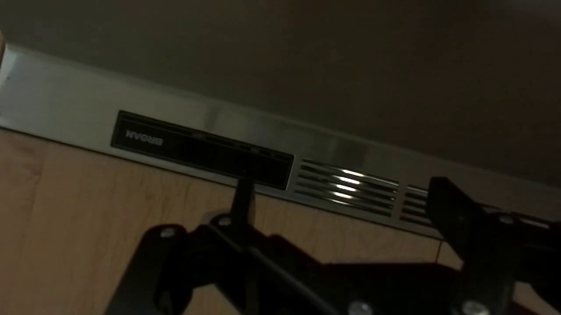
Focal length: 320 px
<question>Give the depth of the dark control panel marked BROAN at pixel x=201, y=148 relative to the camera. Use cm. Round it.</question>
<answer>26 centimeters</answer>
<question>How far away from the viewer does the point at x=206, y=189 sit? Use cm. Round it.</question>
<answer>26 centimeters</answer>
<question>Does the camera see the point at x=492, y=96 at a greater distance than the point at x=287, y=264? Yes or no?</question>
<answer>Yes</answer>
